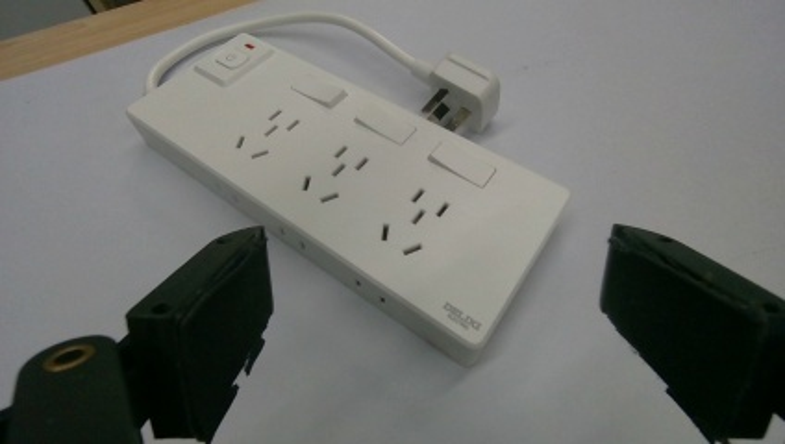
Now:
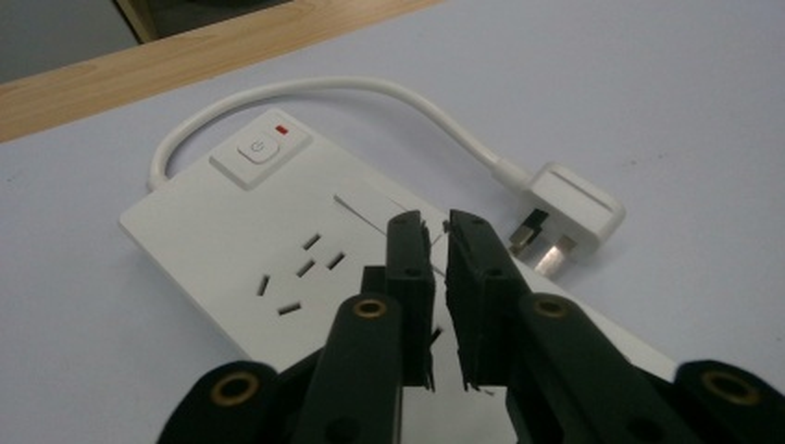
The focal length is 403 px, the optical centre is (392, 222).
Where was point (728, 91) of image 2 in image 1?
[602, 17]
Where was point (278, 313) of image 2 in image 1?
[252, 157]
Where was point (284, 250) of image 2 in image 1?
[254, 121]
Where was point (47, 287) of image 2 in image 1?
[71, 171]
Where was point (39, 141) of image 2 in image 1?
[48, 74]
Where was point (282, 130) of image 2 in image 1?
[249, 46]
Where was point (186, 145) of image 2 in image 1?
[172, 71]
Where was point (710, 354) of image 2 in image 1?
[566, 182]
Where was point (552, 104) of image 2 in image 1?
[466, 31]
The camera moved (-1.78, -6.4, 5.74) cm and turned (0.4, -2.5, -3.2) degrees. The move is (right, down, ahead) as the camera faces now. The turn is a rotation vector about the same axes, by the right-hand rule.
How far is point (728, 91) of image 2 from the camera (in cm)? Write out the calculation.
Match in image 1: (602, 17)
Lens distortion: small
Without the rotation = (602, 17) rotated by (-0.4, 2.5, 3.2) degrees = (636, 28)
Disparity in x = 636 - 728 = -92 px
Pixels from centre = 636 - 392 = 244 px
Depth = (focal length * move right - pixels from centre * move ahead) / disparity = (403 * (-1.78) - 244 * 5.74) / (-92) = (-717.34 - 1400.56) / (-92) = -2117.9 / (-92) = 23.0 cm
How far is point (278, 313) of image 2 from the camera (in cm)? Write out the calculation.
Match in image 1: (252, 157)
Lens distortion: small
Without the rotation = (252, 157) rotated by (-0.4, 2.5, 3.2) degrees = (275, 154)
Disparity in y = 154 - 313 = -159 px
Pixels from centre = 154 - 222 = -68 px
Depth = (focal length * move down - pixels from centre * move ahead) / disparity = (403 * (-6.4) - (-68) * 5.74) / (-159) = (-2579.2 - (-390.32)) / (-159) = -2188.88 / (-159) = 13.8 cm
